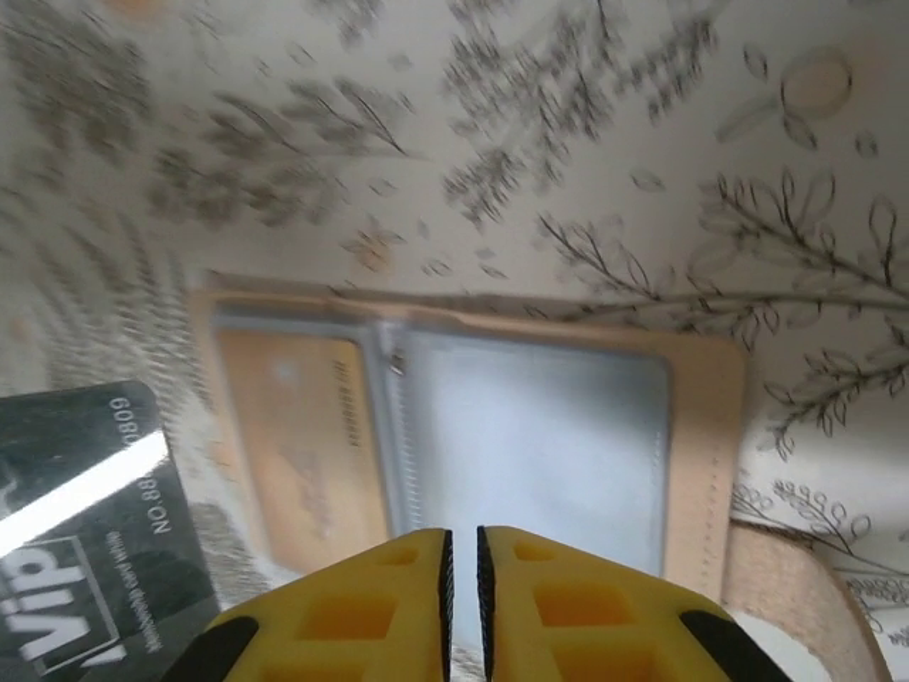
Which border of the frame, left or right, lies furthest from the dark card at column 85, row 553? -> Right.
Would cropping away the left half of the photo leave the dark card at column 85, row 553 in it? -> No.
